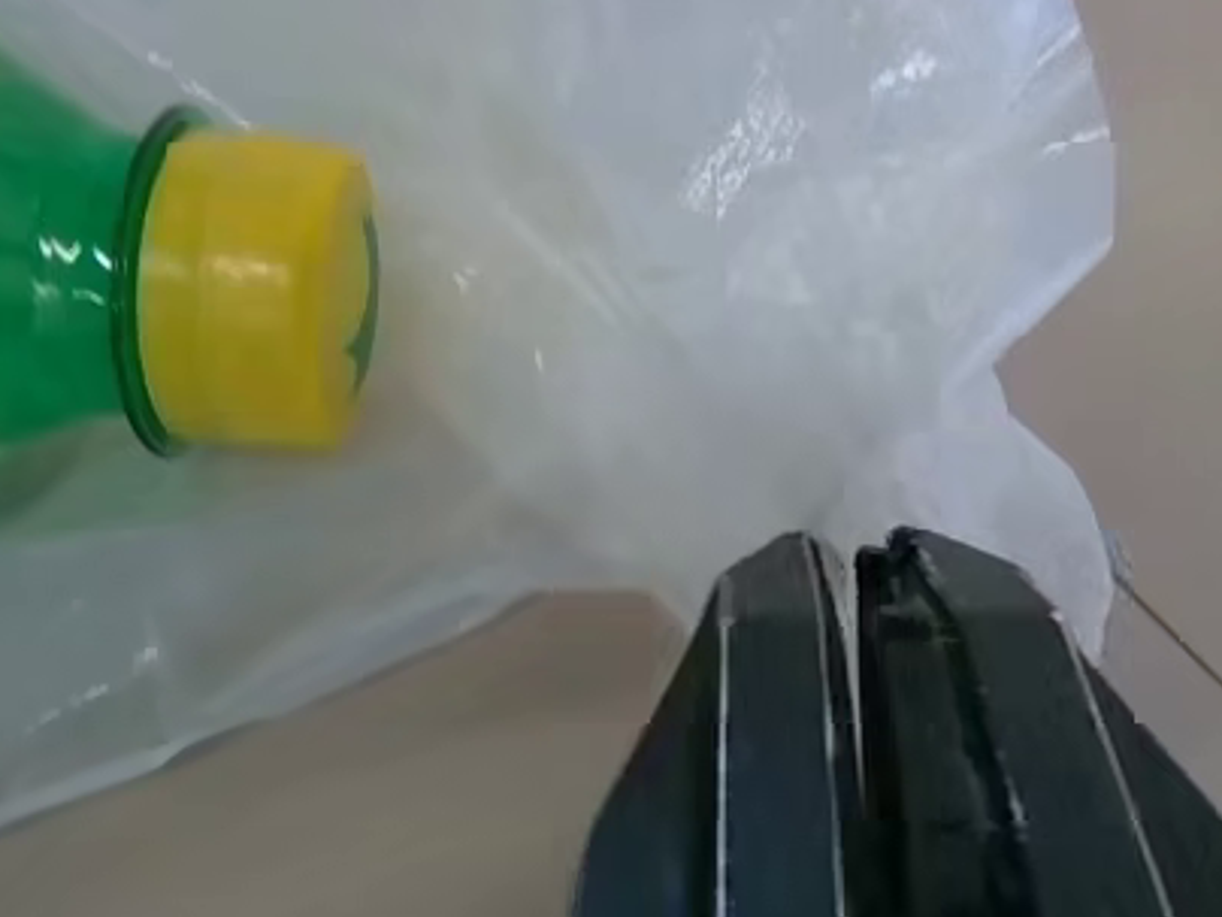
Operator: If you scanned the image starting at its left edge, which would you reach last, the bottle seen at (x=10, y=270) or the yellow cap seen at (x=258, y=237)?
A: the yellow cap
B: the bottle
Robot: A: the yellow cap
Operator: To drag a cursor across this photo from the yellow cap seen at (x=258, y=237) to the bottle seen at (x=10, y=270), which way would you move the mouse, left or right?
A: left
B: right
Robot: A: left
